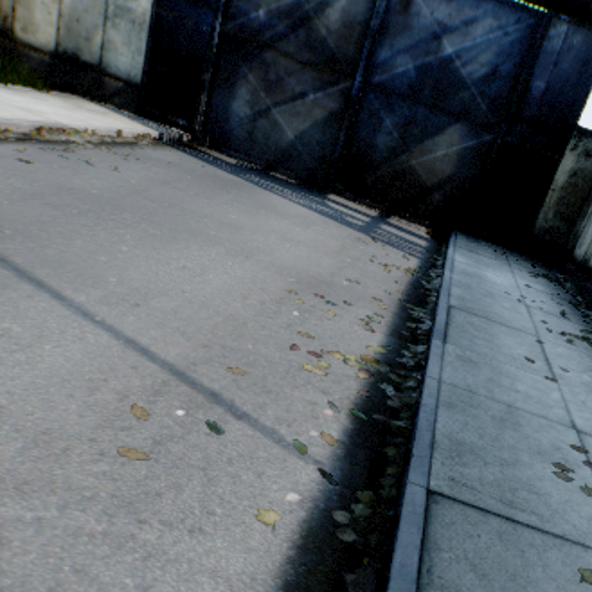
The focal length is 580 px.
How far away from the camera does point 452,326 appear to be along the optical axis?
6907 mm

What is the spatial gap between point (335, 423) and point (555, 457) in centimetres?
179

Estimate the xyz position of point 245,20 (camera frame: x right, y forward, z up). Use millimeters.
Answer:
(-1096, 16194, 6817)

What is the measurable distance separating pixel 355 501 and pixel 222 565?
1.02 m

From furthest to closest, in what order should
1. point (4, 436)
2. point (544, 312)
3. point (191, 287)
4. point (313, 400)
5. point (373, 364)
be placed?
point (544, 312) → point (191, 287) → point (373, 364) → point (313, 400) → point (4, 436)

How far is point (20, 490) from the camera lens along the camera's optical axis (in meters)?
2.94

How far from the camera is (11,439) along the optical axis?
329 cm

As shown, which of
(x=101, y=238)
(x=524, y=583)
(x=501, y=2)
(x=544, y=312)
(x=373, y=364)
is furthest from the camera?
(x=501, y=2)

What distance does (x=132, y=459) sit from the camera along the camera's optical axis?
132 inches

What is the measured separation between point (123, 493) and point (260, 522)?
2.35 ft

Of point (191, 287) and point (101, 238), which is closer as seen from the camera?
point (191, 287)

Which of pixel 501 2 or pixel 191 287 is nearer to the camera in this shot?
pixel 191 287

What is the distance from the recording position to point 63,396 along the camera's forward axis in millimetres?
3805

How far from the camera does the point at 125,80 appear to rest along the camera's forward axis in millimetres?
17350

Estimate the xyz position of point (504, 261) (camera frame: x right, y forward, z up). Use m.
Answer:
(4.92, 13.17, 0.78)

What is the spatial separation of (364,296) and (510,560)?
5.15 meters

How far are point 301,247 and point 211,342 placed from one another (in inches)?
178

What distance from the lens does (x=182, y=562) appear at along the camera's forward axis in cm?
269

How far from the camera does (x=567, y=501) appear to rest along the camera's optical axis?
3.63m

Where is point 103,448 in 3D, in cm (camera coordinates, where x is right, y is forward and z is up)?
(-107, 339, -89)

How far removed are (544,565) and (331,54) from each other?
48.9 ft

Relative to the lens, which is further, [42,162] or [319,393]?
[42,162]

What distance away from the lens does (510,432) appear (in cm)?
445
